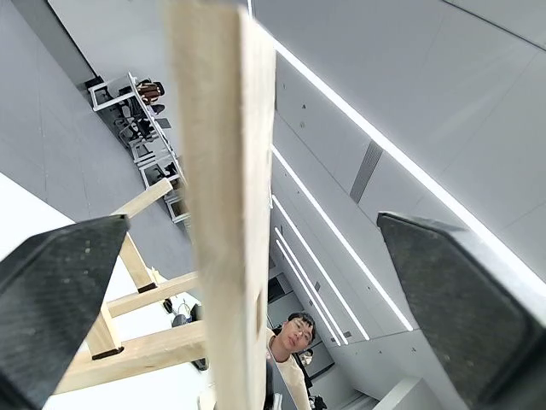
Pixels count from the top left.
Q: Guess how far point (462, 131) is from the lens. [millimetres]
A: The z-distance from the camera to point (462, 131) is 1613 millimetres.
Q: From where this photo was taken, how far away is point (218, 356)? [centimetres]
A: Point (218, 356) is at a depth of 6.4 centimetres.
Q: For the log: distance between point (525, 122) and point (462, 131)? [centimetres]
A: The estimated distance from point (462, 131) to point (525, 122) is 31.9 centimetres.
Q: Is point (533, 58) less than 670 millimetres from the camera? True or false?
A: False.
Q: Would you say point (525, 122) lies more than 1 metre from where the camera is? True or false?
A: True.
